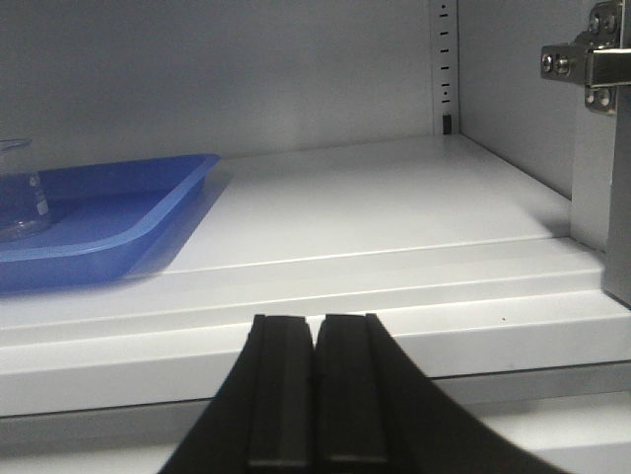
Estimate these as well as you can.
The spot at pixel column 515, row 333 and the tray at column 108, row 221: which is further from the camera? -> The tray at column 108, row 221 is farther.
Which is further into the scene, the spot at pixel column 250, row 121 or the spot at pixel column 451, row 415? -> The spot at pixel column 250, row 121, I'd say.
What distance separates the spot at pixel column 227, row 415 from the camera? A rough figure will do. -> It's roughly 77 mm from the lens.
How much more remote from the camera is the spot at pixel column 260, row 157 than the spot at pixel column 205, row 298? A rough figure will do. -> by 350 mm
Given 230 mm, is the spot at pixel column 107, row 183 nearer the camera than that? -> no
